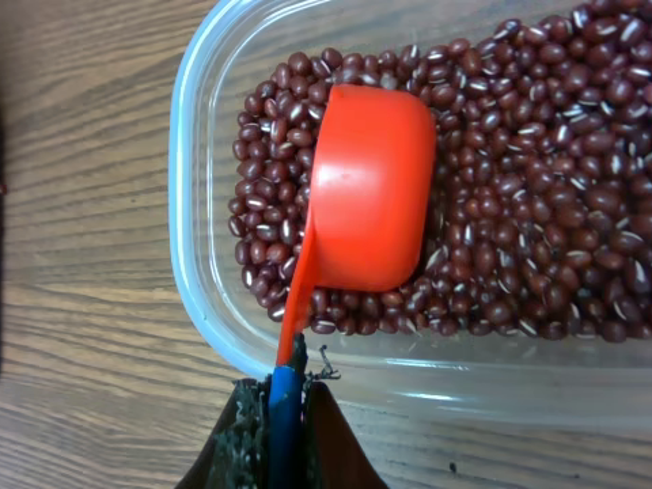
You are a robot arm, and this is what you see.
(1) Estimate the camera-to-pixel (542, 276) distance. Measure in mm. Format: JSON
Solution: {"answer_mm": 127}
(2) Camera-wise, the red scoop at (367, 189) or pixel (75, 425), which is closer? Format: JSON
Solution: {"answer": "red scoop at (367, 189)"}
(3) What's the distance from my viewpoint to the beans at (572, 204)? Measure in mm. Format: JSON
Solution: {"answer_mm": 126}
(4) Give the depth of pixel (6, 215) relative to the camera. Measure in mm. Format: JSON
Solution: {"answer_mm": 252}
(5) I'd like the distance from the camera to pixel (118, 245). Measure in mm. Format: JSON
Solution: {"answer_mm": 223}
